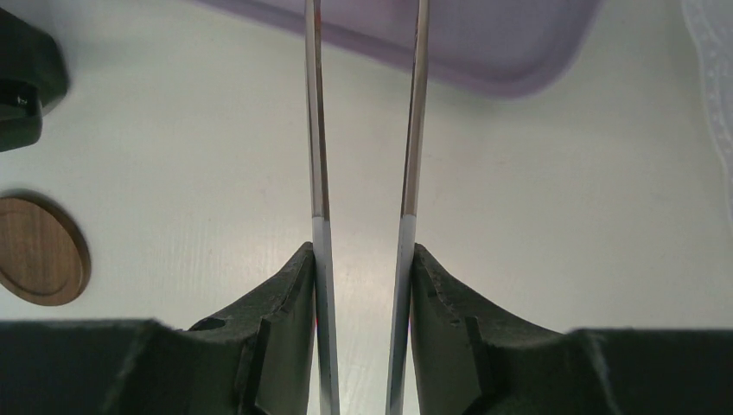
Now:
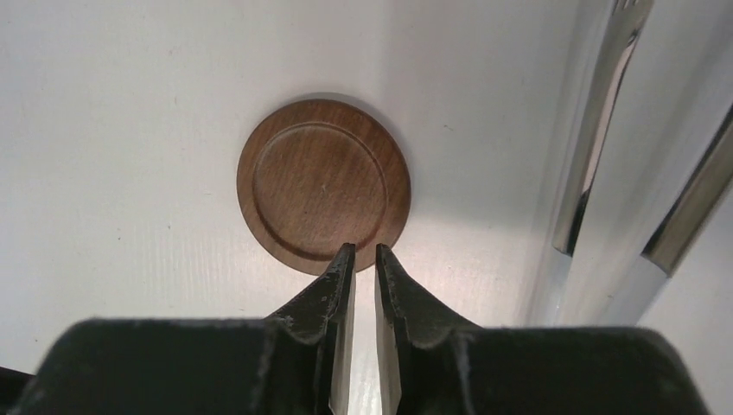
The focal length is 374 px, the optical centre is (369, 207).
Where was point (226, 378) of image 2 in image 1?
on the gripper
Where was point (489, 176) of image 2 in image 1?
hidden
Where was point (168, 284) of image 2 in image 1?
hidden
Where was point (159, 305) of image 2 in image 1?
hidden
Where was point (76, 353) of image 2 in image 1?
on the gripper
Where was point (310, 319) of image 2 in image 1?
on the gripper
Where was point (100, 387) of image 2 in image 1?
on the gripper
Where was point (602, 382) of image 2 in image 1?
on the gripper
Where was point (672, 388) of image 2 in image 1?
on the gripper
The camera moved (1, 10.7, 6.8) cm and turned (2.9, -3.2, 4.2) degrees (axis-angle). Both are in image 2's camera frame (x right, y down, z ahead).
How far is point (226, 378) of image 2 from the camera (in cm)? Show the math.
In image 1: it moves with the camera, so can't triangulate
Depth ~ 3.1 cm
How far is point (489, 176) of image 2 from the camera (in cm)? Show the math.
In image 1: hidden, so can't triangulate
Depth ~ 17.1 cm
